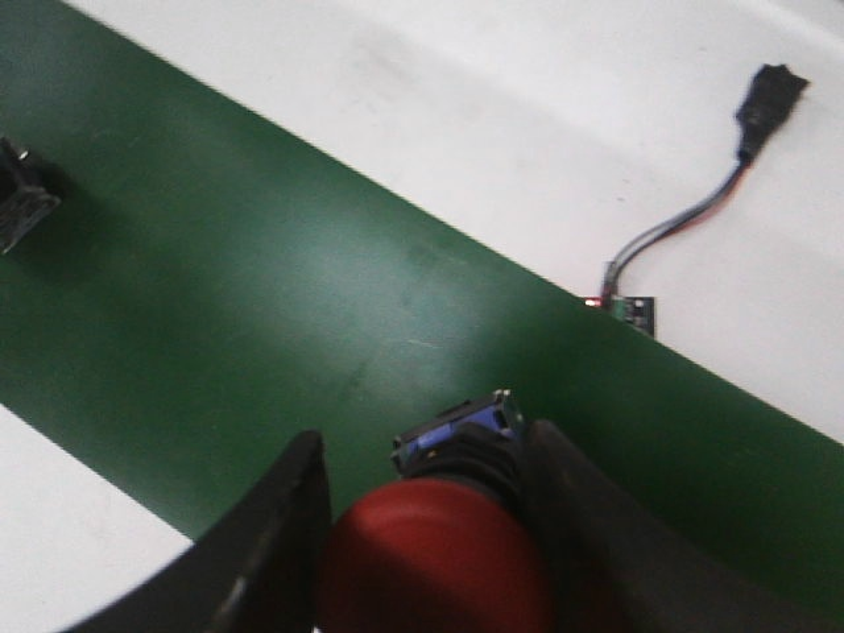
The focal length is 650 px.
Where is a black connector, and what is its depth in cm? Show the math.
Pixel: (774, 91)
Edges: (743, 102), (781, 124)
Apparent size = √((781 - 743)² + (124 - 102)²) = 44 px
True size ≈ 1.8 cm
Distance = focal length × true size / apparent size = 650 × 1.8 / 44 = 26.6 cm
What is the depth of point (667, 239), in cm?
28.9
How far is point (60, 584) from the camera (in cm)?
32.4
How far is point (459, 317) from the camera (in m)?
0.23
